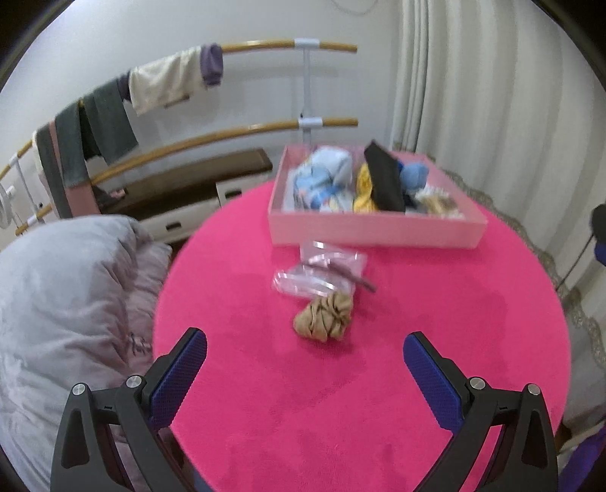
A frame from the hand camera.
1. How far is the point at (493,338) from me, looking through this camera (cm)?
The camera is 16cm from the point at (493,338).
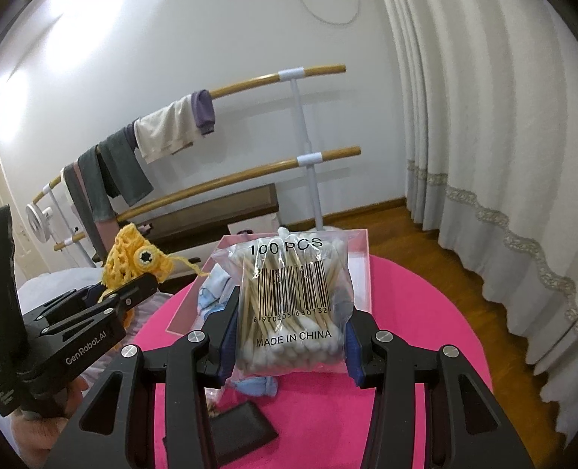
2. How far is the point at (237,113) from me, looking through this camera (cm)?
The camera is 128cm from the point at (237,113).
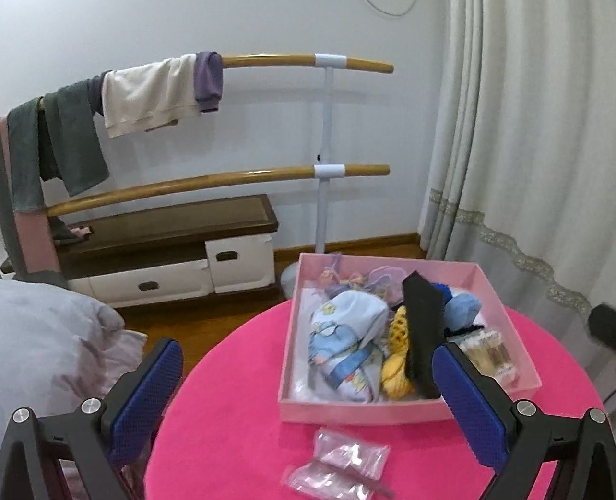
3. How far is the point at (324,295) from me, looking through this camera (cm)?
The camera is 36cm from the point at (324,295).
